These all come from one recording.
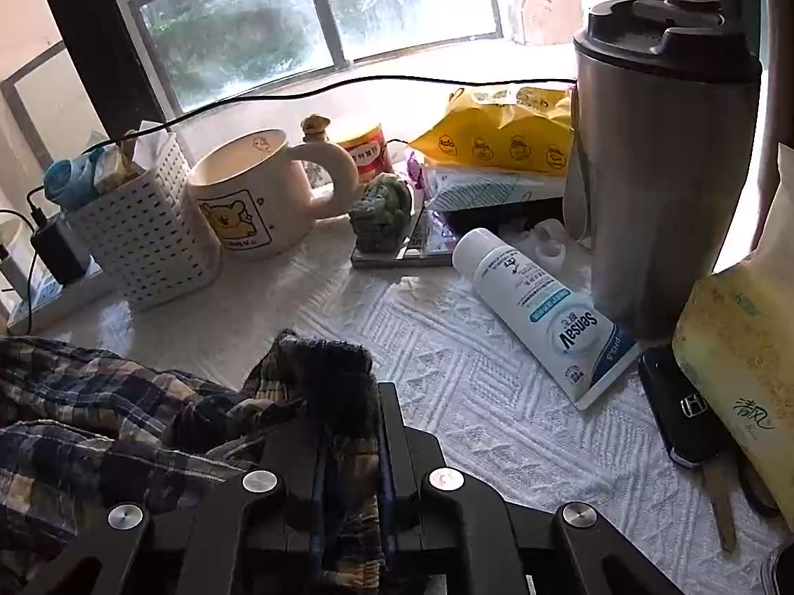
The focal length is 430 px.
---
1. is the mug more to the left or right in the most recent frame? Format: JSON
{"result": "left"}
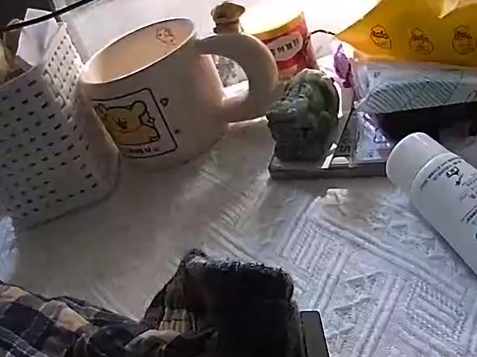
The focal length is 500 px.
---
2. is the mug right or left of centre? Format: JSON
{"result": "left"}
